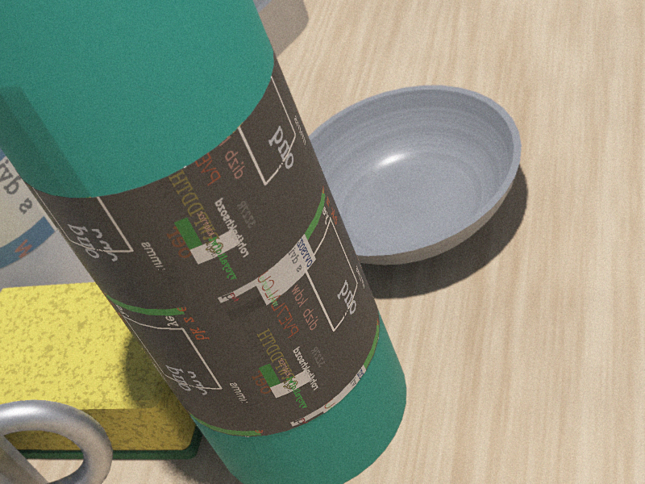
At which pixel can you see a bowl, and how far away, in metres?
(417, 169), 0.425 metres

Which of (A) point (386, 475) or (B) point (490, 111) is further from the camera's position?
(B) point (490, 111)

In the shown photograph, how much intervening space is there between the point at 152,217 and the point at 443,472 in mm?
147

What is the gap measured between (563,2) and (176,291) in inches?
12.22

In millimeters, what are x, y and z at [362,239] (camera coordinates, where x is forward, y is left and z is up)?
(405, -17, 1)

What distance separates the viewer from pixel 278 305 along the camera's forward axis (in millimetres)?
270

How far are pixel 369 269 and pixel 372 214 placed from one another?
0.028m

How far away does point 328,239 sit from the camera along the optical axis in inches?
11.00

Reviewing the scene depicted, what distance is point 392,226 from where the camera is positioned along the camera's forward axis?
405 mm

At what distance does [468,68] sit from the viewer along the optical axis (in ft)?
1.544

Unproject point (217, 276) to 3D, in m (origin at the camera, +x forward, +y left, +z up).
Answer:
(0.254, 0.028, -0.009)

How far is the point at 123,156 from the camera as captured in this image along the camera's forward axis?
22.3cm

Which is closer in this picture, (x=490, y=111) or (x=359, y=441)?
(x=359, y=441)

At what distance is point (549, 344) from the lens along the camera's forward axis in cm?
34.6

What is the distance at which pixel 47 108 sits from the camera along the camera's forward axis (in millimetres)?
213

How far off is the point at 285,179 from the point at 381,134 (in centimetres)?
18.5

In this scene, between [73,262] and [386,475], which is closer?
[386,475]

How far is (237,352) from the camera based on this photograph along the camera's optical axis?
0.904ft
